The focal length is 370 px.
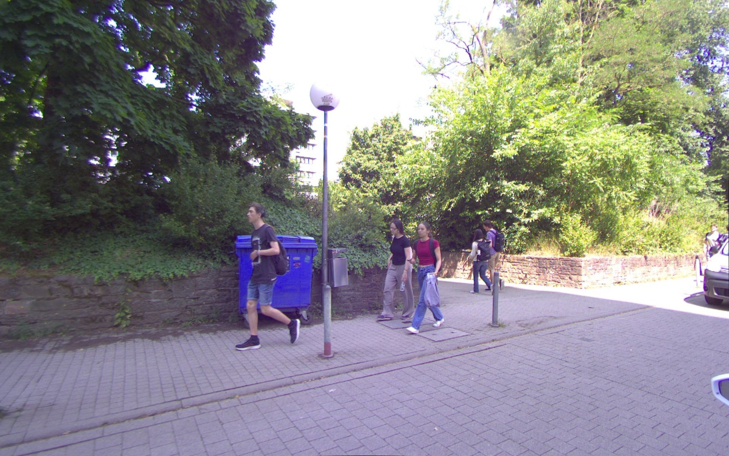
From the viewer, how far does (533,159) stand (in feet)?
42.5

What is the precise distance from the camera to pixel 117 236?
6278 millimetres

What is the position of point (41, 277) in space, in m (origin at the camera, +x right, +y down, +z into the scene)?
(-4.51, 0.62, 5.19)

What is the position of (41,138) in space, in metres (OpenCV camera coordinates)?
(-4.60, -1.24, 5.27)

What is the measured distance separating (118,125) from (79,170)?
4.45 ft

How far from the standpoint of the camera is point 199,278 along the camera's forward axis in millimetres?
5946

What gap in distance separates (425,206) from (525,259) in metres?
4.68

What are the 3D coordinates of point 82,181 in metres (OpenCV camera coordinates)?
(-4.62, -0.77, 6.08)

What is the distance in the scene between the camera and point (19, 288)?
201 inches

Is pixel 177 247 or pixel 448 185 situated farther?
pixel 448 185

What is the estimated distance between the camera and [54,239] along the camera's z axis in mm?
5962

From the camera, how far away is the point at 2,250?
545cm

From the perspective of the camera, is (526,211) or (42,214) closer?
(42,214)

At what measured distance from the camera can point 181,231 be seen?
606 cm

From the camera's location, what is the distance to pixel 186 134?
7.73m

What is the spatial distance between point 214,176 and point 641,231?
13.5 meters

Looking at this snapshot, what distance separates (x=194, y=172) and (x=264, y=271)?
2709 mm

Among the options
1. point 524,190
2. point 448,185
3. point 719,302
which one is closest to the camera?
point 719,302

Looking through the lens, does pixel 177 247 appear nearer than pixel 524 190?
Yes

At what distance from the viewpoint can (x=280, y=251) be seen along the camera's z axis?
4611 mm

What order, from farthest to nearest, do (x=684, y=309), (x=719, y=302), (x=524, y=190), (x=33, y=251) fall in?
1. (x=524, y=190)
2. (x=719, y=302)
3. (x=684, y=309)
4. (x=33, y=251)

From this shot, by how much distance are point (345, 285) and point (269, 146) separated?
3.37 metres

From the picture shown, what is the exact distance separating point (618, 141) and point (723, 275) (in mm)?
4347
